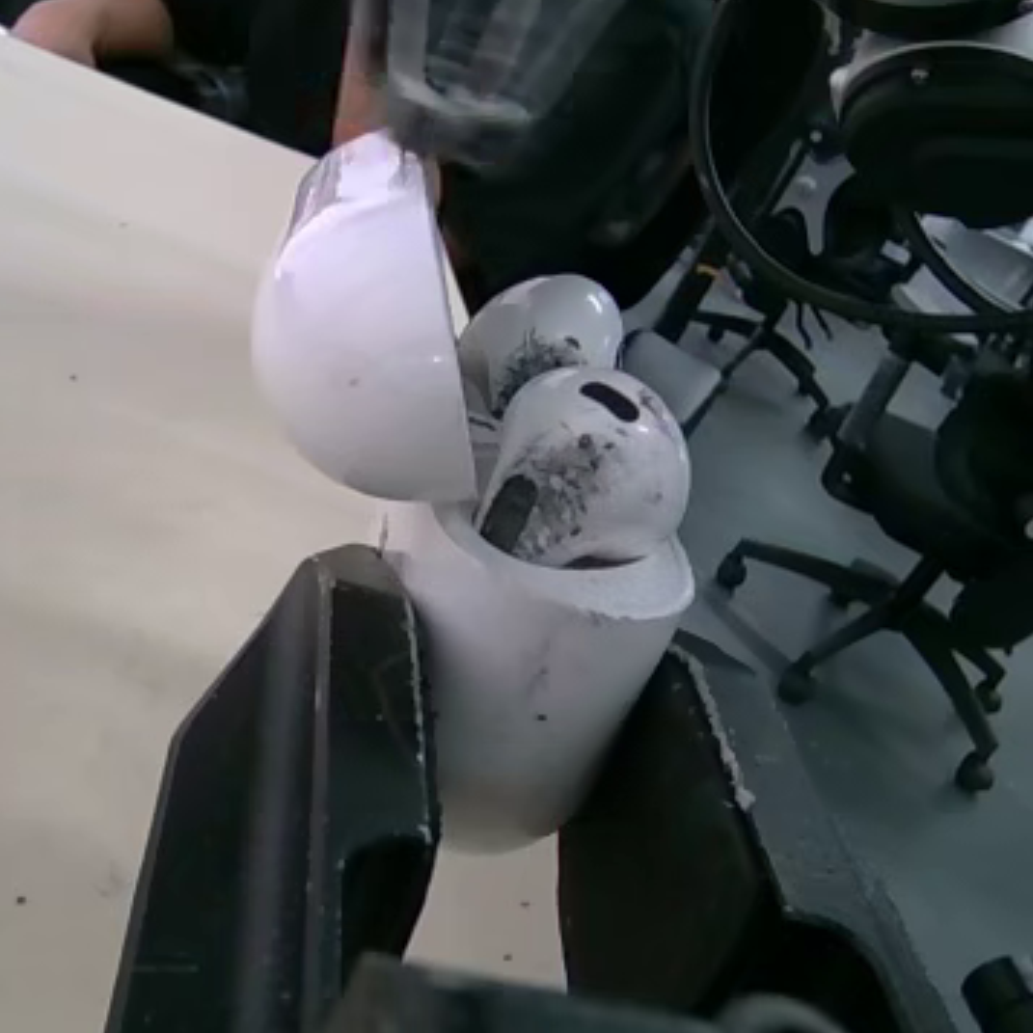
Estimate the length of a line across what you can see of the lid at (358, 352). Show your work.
Actual size ≈ 2.5 cm
Opposite edges: (344, 144), (368, 494)
Apparent size = sqrt((368 - 344)^2 + (494 - 144)^2) = 351 px
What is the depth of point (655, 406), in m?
0.08
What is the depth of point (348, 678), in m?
0.07
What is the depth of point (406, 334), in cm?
7.1
